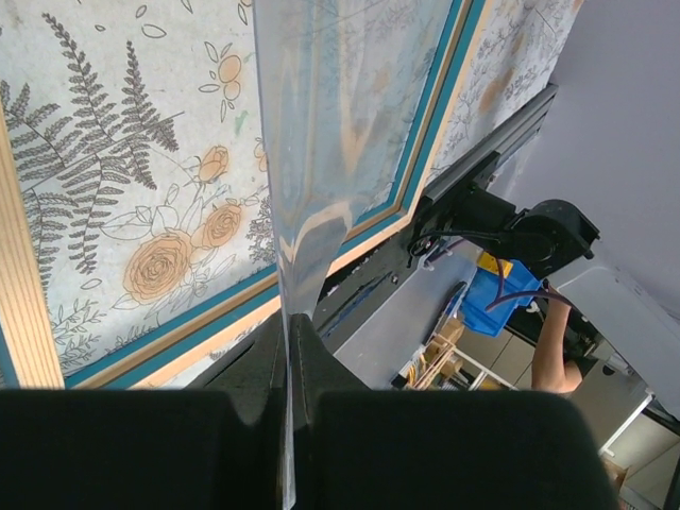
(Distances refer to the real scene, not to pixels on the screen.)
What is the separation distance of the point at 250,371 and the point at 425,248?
1.525 ft

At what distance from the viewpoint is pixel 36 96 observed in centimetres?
13.3

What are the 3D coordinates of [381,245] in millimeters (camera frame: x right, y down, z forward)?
(40, -9, 459)

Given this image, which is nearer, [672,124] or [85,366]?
[85,366]

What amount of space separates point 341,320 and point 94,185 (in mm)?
334

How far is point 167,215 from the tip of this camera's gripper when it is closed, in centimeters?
9.3

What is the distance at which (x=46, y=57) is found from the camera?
0.428 ft

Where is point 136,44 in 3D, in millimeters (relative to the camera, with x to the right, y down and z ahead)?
(-70, -73, 152)

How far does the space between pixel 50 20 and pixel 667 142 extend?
808mm

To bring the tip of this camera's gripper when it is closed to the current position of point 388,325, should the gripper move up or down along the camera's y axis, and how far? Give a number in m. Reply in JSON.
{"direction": "down", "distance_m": 0.079}

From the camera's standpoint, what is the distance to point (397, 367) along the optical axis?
885 mm

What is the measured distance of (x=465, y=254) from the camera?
0.836 meters

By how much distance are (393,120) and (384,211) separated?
85 millimetres

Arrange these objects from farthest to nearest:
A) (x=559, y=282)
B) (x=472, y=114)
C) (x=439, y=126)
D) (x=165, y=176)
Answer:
(x=559, y=282)
(x=472, y=114)
(x=439, y=126)
(x=165, y=176)

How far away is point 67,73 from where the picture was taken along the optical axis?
0.138m

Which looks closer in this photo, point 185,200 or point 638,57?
point 185,200

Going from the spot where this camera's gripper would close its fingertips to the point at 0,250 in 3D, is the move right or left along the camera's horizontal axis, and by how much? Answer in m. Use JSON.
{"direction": "left", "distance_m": 0.088}

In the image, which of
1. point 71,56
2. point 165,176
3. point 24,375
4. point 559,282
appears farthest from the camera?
point 559,282

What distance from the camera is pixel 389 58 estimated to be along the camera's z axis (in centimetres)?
29.5

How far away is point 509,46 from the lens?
465mm

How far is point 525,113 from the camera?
2.203 ft

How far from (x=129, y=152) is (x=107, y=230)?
0.112 feet

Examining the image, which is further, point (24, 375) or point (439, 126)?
point (439, 126)

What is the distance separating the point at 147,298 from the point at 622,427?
109.2 cm

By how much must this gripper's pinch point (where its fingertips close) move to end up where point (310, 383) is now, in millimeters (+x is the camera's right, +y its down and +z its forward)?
(10, 3, -64)

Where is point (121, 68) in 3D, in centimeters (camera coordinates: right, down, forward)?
(-7.6, -6.5, 15.2)

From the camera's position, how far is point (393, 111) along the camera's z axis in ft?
1.105
